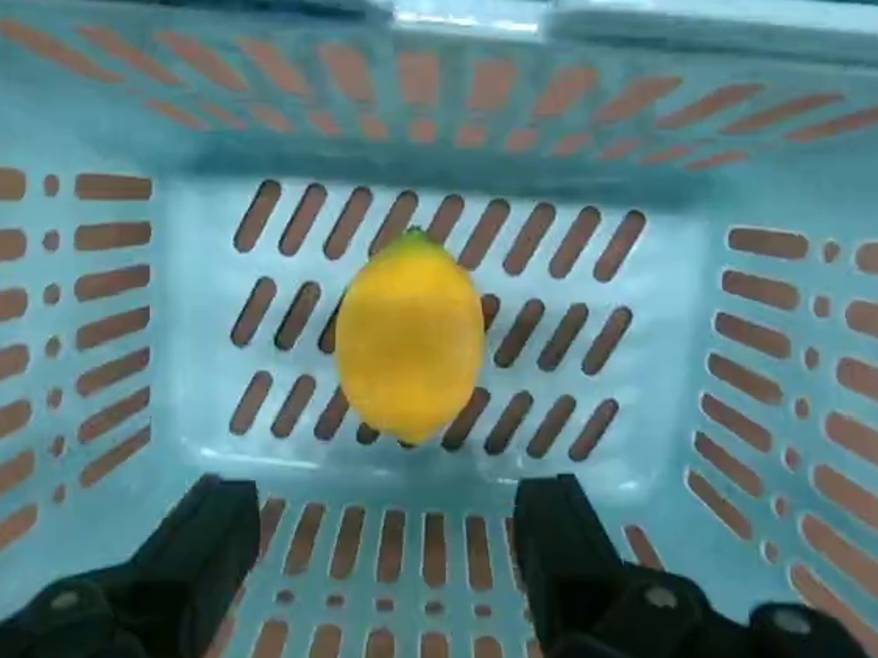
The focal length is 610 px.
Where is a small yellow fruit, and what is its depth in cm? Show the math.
Location: (409, 340)
Endpoints: (349, 401), (470, 279)
Size in pixels = √((470 − 349)² + (401 − 279)²) = 172 px
Physical size ≈ 7.2 cm
Depth = focal length × physical size ÷ size in pixels = 610 × 7.2 ÷ 172 = 25.5 cm
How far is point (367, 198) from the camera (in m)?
0.29
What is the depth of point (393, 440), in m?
0.31
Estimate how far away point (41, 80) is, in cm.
17.3
